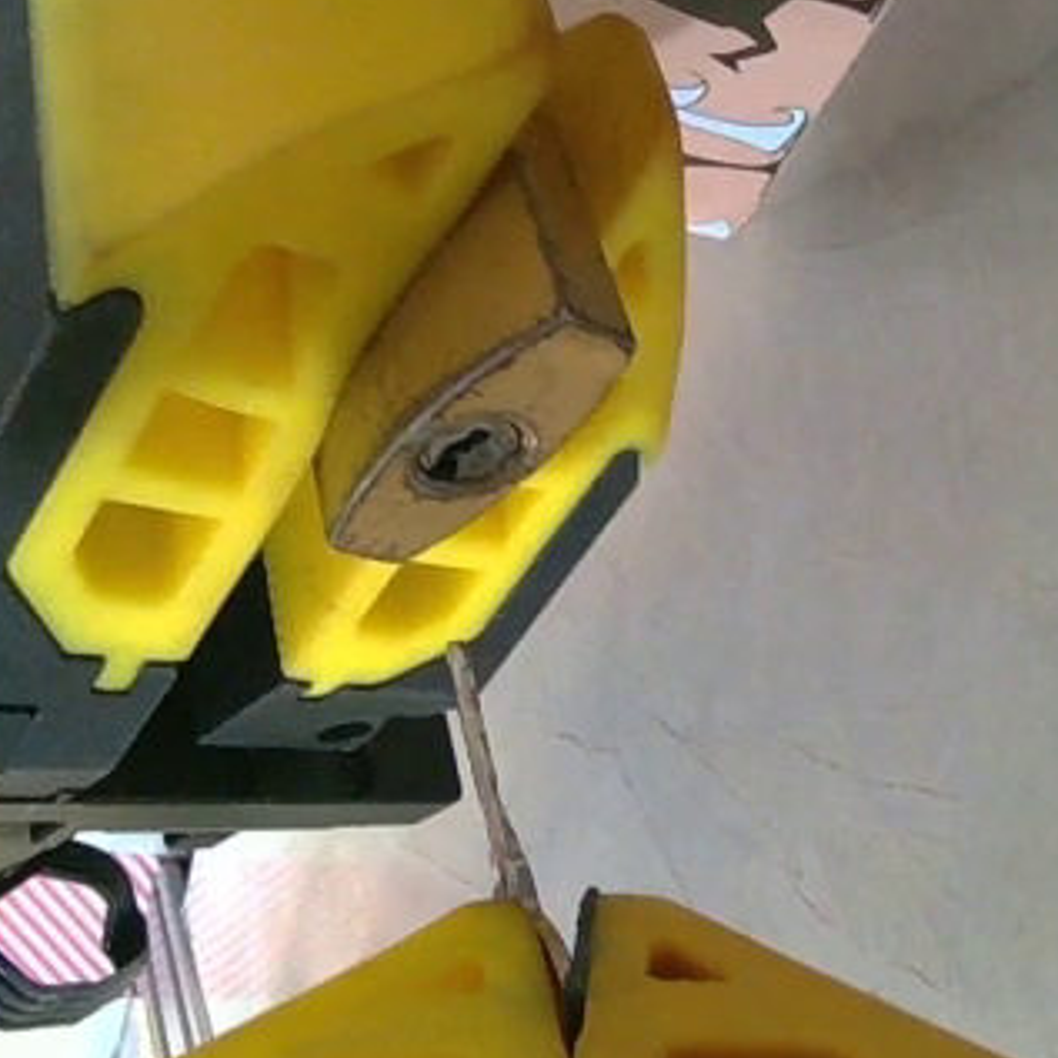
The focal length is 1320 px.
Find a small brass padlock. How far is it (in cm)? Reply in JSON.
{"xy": [472, 365], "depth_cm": 9.3}
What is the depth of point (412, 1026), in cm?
7.3
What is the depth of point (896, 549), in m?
0.210
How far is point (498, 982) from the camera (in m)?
0.078
